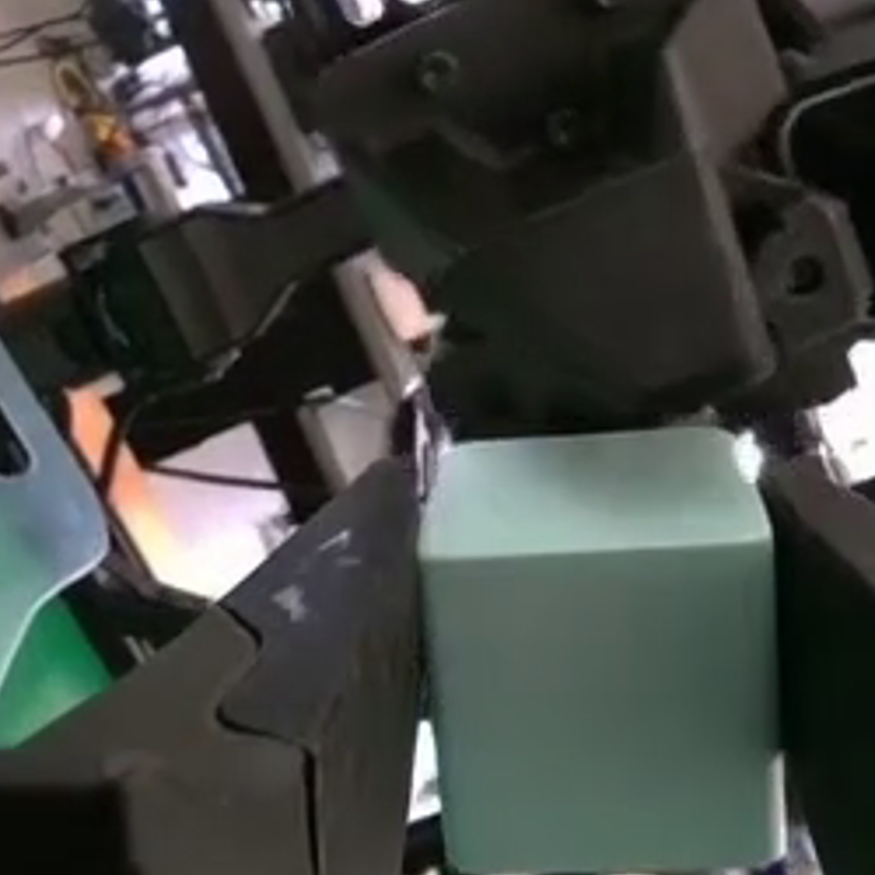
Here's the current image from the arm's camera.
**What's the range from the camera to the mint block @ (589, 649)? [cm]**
9.1 centimetres

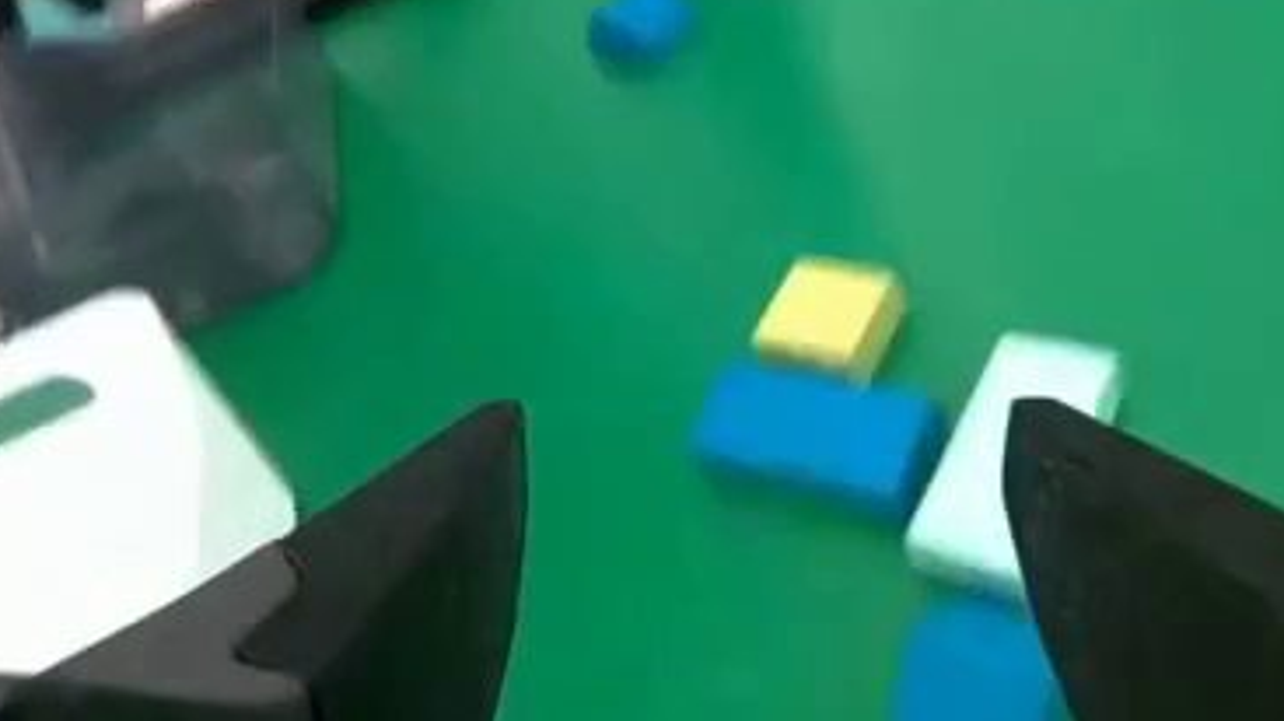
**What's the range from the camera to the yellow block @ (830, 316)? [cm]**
30.5 centimetres

